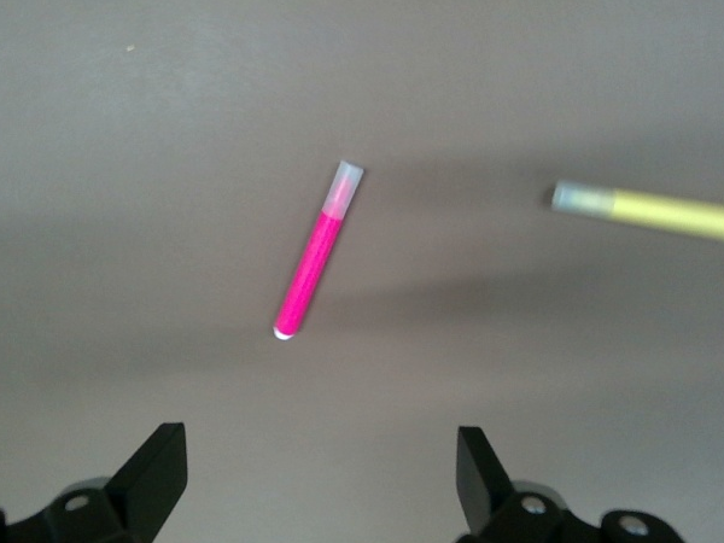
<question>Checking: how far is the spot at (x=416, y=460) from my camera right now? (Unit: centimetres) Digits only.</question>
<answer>38</answer>
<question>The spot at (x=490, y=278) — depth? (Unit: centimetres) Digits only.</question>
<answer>33</answer>
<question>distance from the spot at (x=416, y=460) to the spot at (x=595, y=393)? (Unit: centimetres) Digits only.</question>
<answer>15</answer>
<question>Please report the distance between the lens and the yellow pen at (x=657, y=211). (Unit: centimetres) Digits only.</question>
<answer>31</answer>
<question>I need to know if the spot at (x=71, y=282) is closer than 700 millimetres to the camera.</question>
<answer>yes</answer>
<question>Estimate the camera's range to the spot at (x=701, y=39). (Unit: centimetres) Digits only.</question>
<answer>28</answer>
